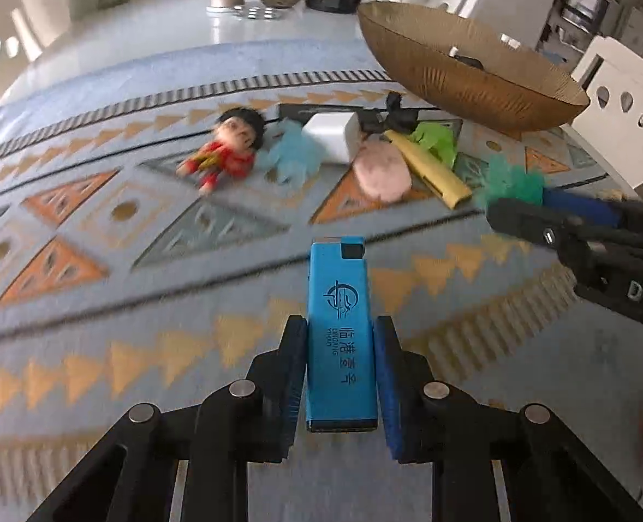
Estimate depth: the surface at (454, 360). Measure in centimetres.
14.2
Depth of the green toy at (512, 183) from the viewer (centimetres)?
14.7
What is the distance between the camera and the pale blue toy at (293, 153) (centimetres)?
18.8
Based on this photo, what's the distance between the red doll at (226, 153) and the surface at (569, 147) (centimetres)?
37.5
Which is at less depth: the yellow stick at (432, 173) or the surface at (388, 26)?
yellow stick at (432, 173)
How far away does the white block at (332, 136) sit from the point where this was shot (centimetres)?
18.9
